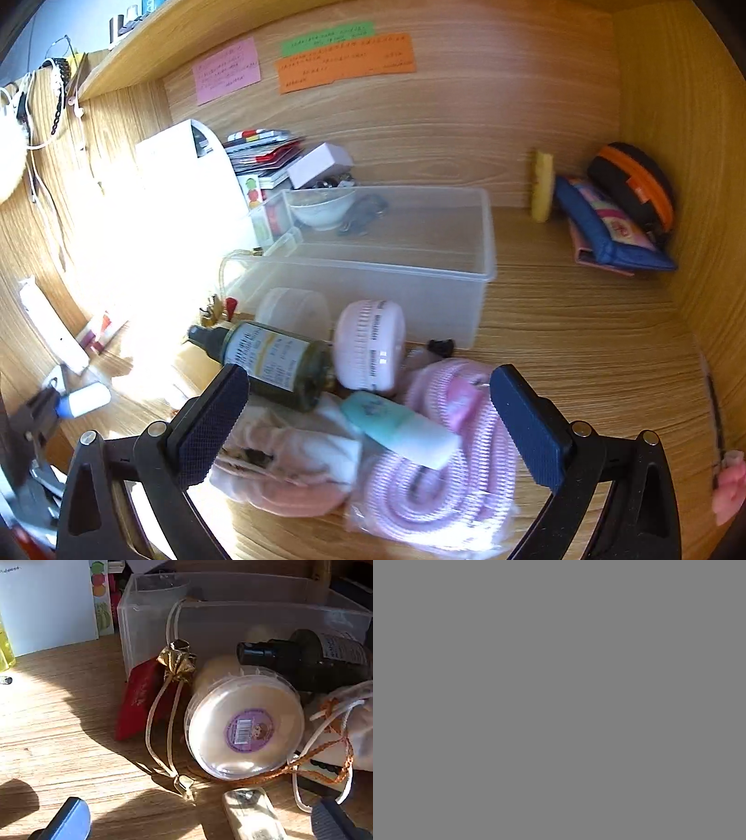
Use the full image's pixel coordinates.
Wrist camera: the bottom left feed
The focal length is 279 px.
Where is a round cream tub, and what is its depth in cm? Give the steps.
Location: (244, 726)
Opposite edges: (220, 778), (263, 668)
Size in the image = sqrt((263 - 220)**2 + (778 - 668)**2) = 118 px
Real size ~ 6.7 cm
Depth = focal length * real size / size in the image = 279 * 6.7 / 118 = 15.8 cm
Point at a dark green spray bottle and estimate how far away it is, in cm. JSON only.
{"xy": [314, 658], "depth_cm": 14.7}
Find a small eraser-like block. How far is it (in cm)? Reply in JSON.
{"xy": [253, 821], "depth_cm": 13.7}
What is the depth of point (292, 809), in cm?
15.4
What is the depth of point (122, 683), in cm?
25.9
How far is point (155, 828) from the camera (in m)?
0.145
